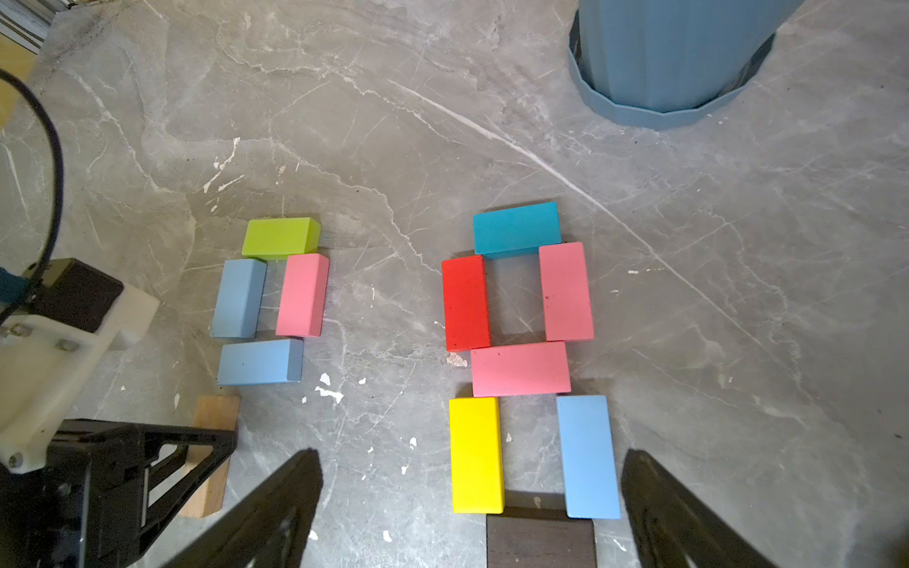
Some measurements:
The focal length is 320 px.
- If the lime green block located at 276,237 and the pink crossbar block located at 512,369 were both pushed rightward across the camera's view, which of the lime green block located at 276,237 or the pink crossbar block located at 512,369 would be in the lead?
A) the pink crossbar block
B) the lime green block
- A)
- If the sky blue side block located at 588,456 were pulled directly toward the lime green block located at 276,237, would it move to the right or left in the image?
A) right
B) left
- B)
